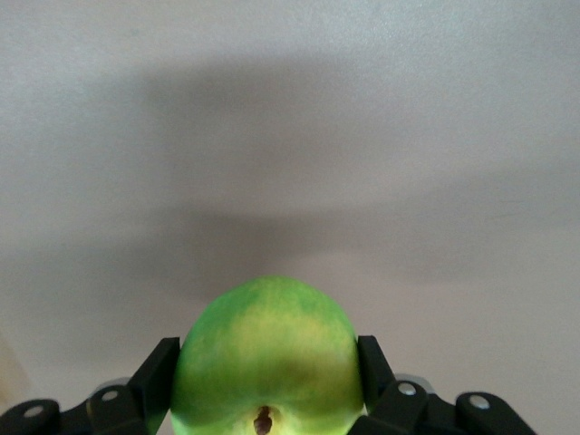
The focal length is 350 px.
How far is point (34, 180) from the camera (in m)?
0.267
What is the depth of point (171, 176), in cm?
26.0
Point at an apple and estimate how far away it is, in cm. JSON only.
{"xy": [268, 360], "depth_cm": 12.0}
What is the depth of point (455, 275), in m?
0.284
